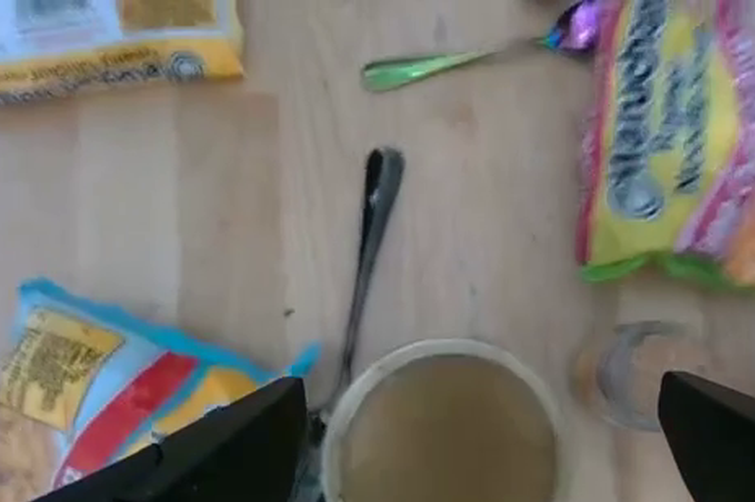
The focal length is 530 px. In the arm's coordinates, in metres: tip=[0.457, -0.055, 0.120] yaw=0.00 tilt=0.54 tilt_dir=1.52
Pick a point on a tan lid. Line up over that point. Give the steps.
Tan lid: at (447, 457)
Spot straight below the gripper: (471, 392)
Error right in the image ~ -0.006 m
Error up in the image ~ -0.015 m
Image right, in the arm's axes = (cos(yaw), sin(yaw)) = (cos(0.00), sin(0.00)) = (1.000, 0.000)
Image up, in the arm's axes = (-sin(yaw), cos(yaw)) = (0.000, 1.000)
Move = error right * image right + error up * image up = -0.006 * (1.000, 0.000) + (-0.015) * (0.000, 1.000) = (-0.006, -0.015) m
Target = tip + move = (0.457, -0.055) + (-0.006, -0.015) = (0.451, -0.070) m
Length of the move = sqrt((-0.006)**2 + (-0.015)**2) = 0.016 m
Lined up before moving (within 0.02 m)? 0.016 < 0.02, so yes
